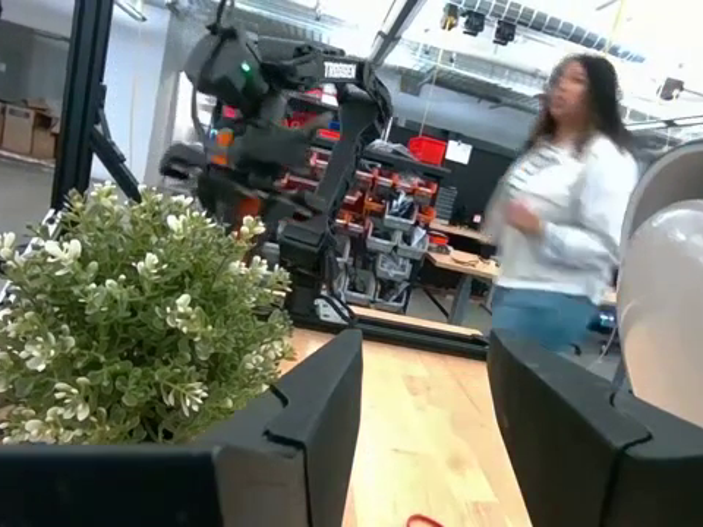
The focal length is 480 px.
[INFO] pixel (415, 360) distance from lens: 72 centimeters.
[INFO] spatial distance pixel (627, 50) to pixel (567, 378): 489 centimeters.
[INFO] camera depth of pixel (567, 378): 8 centimeters.
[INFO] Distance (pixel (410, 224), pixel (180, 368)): 217 centimeters.
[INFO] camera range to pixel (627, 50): 394 centimeters.
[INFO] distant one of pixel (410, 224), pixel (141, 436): Pixel (410, 224).
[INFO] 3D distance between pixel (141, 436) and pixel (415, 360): 57 centimeters.
